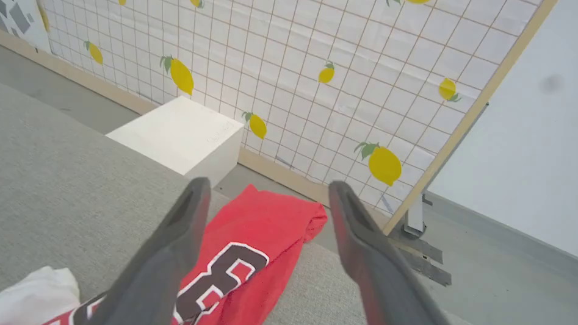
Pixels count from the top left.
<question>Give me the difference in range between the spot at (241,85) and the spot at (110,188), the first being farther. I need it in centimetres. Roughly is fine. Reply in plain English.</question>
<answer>That's about 44 centimetres.</answer>
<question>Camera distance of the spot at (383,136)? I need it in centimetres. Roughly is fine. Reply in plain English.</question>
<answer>Roughly 63 centimetres.</answer>
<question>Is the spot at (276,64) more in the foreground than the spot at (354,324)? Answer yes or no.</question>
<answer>no</answer>
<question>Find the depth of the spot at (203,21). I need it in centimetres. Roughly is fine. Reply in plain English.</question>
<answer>It's 64 centimetres away.</answer>
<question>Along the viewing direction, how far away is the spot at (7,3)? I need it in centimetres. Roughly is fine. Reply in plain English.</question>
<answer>Close to 84 centimetres.</answer>
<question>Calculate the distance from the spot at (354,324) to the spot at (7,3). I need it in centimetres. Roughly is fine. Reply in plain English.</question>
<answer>I get 131 centimetres.</answer>
